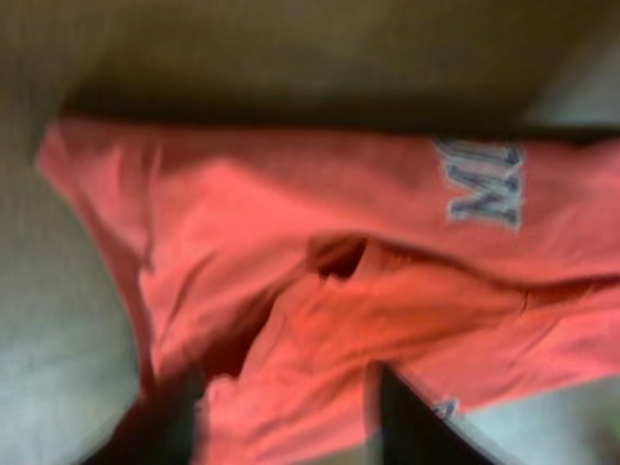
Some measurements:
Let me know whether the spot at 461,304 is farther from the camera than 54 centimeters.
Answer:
no
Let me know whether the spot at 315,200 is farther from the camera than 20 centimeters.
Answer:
no
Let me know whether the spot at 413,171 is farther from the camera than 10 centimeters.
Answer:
yes
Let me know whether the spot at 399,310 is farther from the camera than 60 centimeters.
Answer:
no
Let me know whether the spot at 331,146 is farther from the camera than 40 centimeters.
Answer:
no
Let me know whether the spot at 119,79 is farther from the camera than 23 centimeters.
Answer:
no
